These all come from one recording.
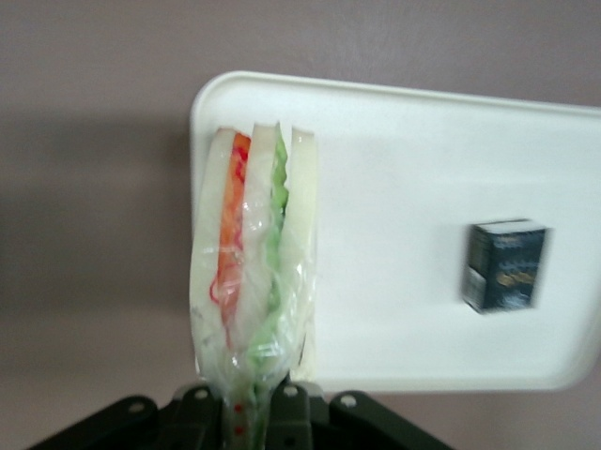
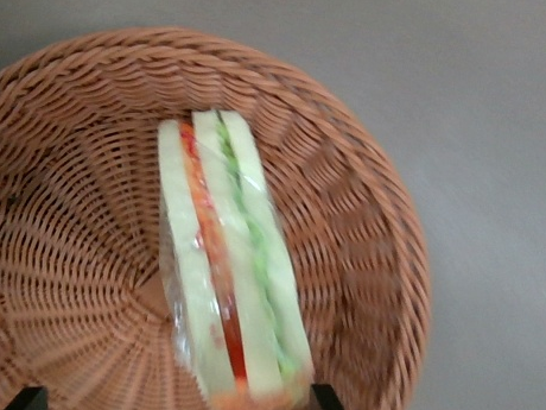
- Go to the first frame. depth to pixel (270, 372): 0.119 m.
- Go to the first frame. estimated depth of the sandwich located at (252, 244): 0.132 m.
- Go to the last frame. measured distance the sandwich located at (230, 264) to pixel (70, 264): 0.130 m.
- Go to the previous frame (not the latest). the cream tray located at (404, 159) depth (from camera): 0.274 m.
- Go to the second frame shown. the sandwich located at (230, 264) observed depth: 0.186 m.
